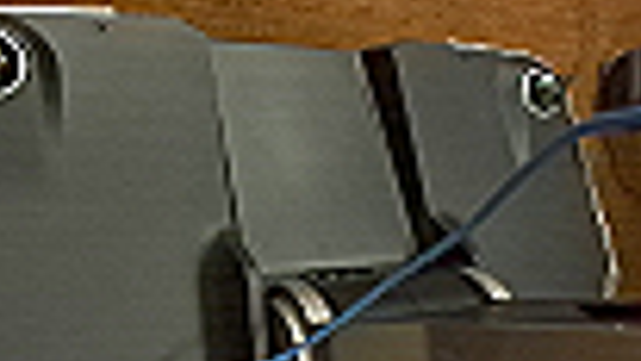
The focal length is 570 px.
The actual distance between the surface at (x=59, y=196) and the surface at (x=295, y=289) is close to 7.3 in.
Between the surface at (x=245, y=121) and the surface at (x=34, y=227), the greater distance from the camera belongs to the surface at (x=245, y=121).
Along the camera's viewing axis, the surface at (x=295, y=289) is 15.0 in out.
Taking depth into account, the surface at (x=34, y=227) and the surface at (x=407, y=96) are 14.2 in apart.
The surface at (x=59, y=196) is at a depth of 15.9 in.
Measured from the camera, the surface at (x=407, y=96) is 22.6 in away.
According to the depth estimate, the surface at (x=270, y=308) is 15.1 in from the camera.
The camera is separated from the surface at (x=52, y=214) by 15.7 in.
